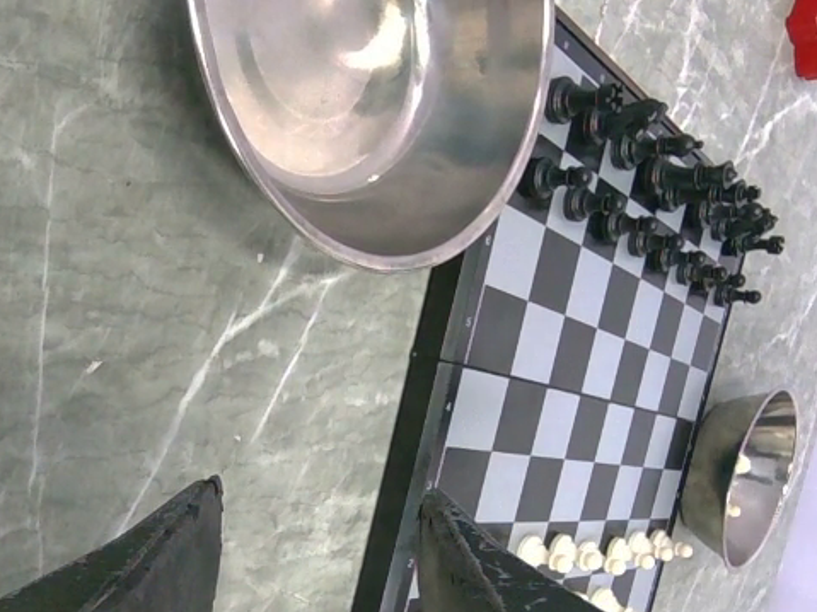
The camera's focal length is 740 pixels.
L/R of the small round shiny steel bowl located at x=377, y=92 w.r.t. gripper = Right
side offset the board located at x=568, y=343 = 10.6 centimeters to the right
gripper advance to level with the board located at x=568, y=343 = 15.7 centimeters
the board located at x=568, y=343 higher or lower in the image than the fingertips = Higher
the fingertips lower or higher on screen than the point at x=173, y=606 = Higher
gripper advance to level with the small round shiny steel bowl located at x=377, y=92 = 15.6 centimeters
